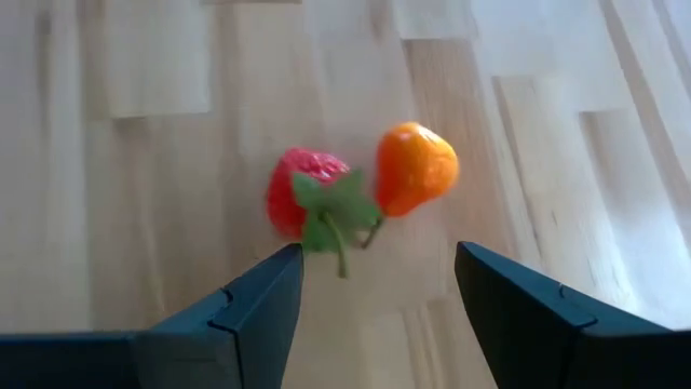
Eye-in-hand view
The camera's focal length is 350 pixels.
Looking through the camera, the small orange fruit is about 0.124 m away.
A grasp on the small orange fruit requires a jaw opening of about 0.030 m.
Going straight from the small orange fruit at column 418, row 168 to the strawberry at column 320, row 210 covers 0.039 m.
The camera depth at the strawberry at column 320, row 210 is 0.109 m.
